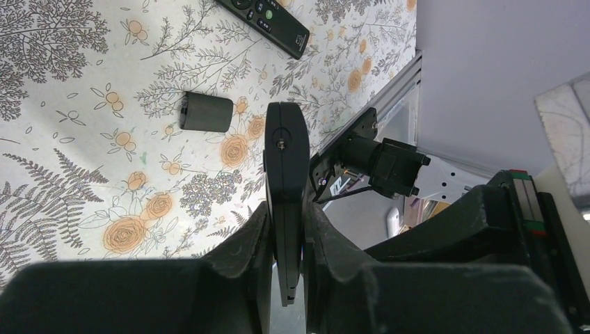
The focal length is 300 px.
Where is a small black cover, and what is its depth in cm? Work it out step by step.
Pixel: (207, 111)
Edges: (181, 110), (230, 118)
Size in the image = √((230 - 181)² + (118 - 110)²) = 50 px
Physical size ≈ 5.5 cm
Distance from the camera = focal length × physical size / size in the image = 300 × 5.5 / 50 = 33.0 cm
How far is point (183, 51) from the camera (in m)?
0.281
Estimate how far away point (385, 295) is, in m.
0.031
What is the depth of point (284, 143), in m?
0.091
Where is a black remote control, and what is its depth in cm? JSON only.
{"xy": [277, 24], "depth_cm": 33.4}
